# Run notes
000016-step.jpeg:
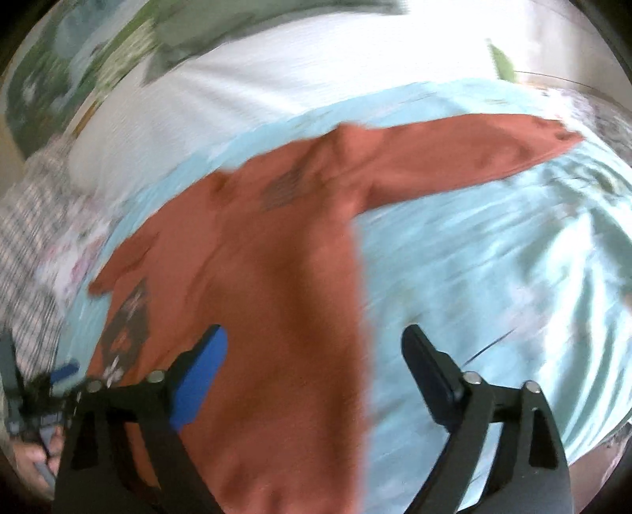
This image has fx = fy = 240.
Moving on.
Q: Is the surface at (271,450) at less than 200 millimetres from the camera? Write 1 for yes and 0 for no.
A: 1
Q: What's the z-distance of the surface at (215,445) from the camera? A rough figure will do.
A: around 150 millimetres
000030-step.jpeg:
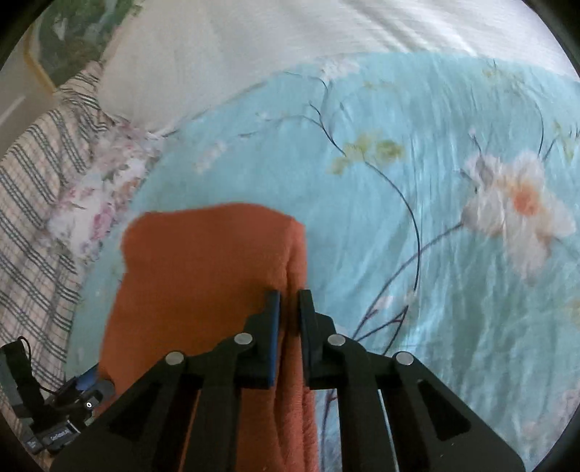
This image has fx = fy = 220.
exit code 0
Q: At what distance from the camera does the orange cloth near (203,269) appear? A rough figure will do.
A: around 151 millimetres
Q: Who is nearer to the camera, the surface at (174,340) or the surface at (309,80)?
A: the surface at (174,340)
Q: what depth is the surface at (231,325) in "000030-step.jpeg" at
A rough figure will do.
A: around 123 millimetres
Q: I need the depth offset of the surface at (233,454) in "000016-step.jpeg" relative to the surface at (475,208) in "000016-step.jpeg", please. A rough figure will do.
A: around -92 millimetres
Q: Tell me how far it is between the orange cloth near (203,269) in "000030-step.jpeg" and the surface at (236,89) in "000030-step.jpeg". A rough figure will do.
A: around 365 millimetres
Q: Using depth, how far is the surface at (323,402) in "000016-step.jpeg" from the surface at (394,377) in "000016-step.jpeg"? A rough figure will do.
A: around 55 millimetres
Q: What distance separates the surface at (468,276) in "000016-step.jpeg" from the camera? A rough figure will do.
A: around 188 millimetres
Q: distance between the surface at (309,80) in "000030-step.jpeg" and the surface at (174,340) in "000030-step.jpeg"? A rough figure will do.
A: around 345 millimetres
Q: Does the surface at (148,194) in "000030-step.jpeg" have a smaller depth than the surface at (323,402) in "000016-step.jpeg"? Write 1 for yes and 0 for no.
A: 0
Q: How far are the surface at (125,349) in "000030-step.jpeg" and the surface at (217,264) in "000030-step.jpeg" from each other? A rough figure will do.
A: around 131 millimetres
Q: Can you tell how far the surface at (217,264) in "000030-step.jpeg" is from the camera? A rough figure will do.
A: around 147 millimetres
